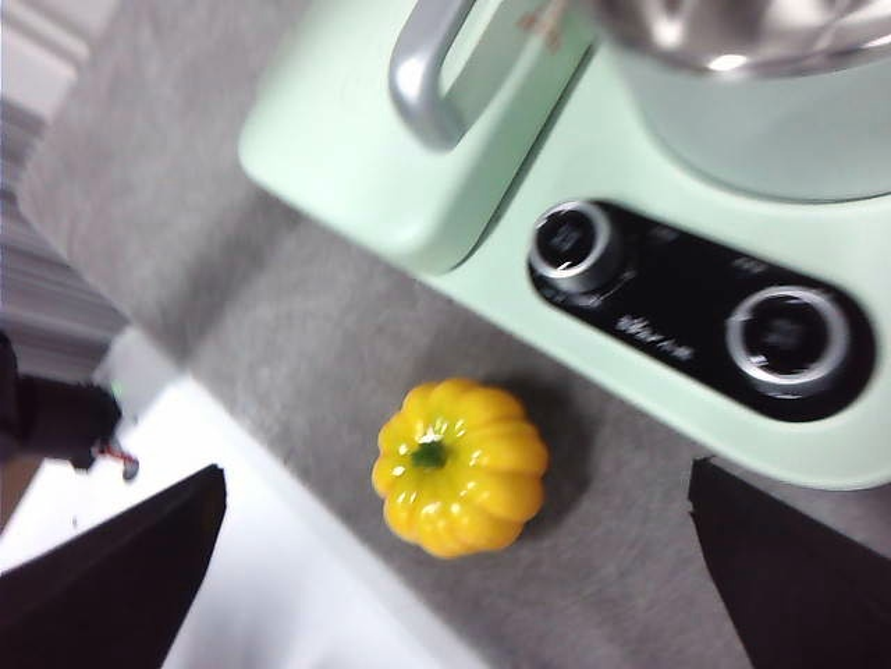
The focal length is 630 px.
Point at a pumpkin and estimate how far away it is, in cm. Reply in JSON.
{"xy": [460, 467], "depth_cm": 27.0}
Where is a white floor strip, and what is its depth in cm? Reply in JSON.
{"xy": [280, 559], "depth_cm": 37.3}
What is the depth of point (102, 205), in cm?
58.3
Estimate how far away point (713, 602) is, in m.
0.26
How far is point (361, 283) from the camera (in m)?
0.40
